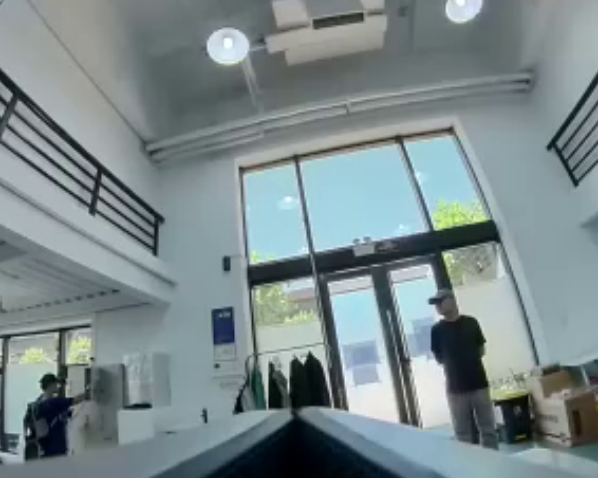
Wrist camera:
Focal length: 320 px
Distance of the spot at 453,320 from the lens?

In this image, the depth of the spot at 453,320 is roughly 2.66 m.

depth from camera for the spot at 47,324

From where the picture was taken, the spot at 47,324 is about 4.42 m away.

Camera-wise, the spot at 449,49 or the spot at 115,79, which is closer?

Comparing how far the spot at 449,49 and the spot at 115,79 are from the camera, the nearer is the spot at 115,79.

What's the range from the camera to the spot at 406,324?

From where the picture was taken, the spot at 406,324 is about 3.86 m away.

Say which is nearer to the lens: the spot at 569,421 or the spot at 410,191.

Out of the spot at 569,421 and the spot at 410,191, closest to the camera is the spot at 569,421.

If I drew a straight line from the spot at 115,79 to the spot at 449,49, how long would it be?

A string stretched from the spot at 115,79 to the spot at 449,49 would measure 5.45 m.

